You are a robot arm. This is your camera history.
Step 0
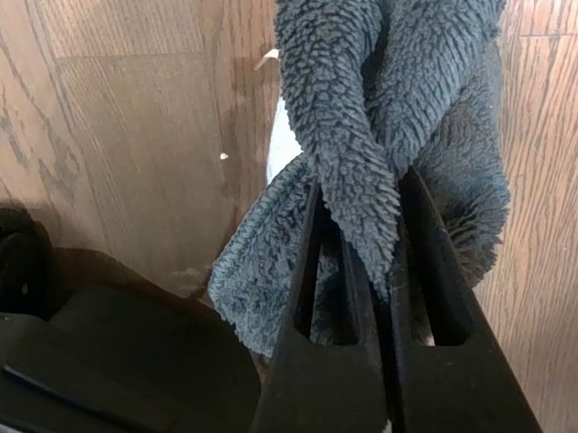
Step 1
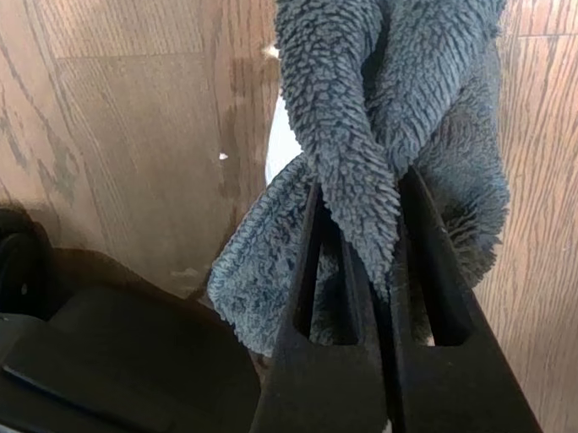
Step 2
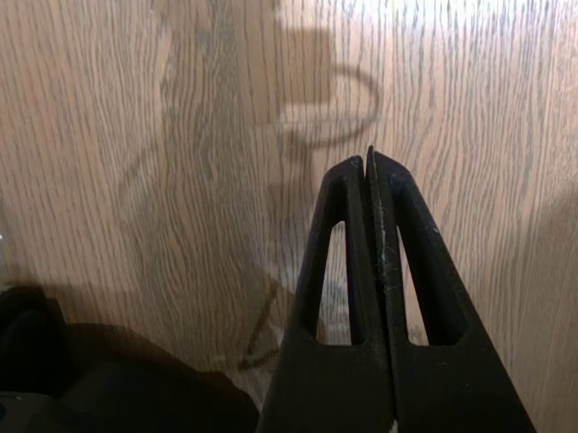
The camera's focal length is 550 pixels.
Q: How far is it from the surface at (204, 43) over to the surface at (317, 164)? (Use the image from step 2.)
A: About 13.8 centimeters, straight-line.
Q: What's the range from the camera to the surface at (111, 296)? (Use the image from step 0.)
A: It's roughly 55.7 centimeters from the lens.
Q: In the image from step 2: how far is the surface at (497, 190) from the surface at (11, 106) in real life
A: I'd say 43.2 centimeters.
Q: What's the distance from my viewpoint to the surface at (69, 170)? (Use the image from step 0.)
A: Somewhere near 51.9 centimeters.
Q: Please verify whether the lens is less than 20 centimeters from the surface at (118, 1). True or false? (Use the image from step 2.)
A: False
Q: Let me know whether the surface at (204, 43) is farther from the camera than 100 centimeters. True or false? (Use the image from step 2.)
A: False
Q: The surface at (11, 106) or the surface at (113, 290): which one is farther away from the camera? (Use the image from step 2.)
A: The more distant is the surface at (113, 290).
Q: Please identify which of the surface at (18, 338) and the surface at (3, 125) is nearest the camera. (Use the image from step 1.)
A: the surface at (18, 338)
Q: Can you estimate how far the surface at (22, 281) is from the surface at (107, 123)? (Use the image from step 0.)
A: About 17.4 centimeters apart.
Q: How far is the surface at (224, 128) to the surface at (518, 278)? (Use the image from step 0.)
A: Straight line: 33.5 centimeters.
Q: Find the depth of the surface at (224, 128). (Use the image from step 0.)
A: The depth is 48.4 centimeters.
